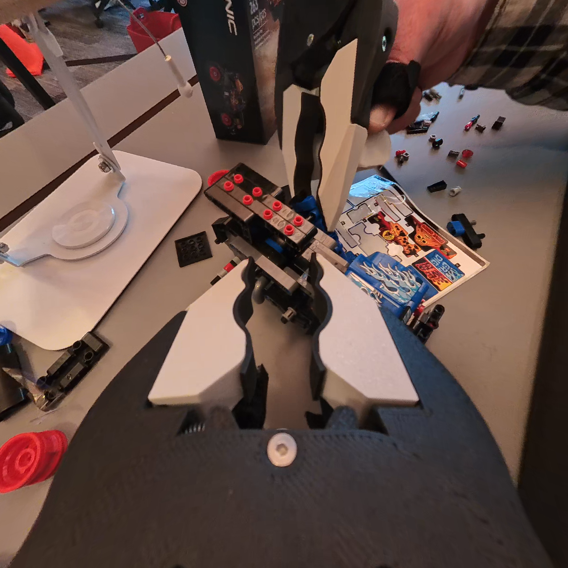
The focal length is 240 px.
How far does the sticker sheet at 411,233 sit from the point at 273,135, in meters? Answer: I get 0.214 meters.
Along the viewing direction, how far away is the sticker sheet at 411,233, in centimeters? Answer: I'd estimate 22.6 centimeters.
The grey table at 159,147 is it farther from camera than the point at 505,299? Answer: Yep
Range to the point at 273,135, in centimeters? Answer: Close to 30.8 centimeters.
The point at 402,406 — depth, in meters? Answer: It's 0.061 meters away.
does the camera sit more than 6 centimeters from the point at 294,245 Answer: Yep
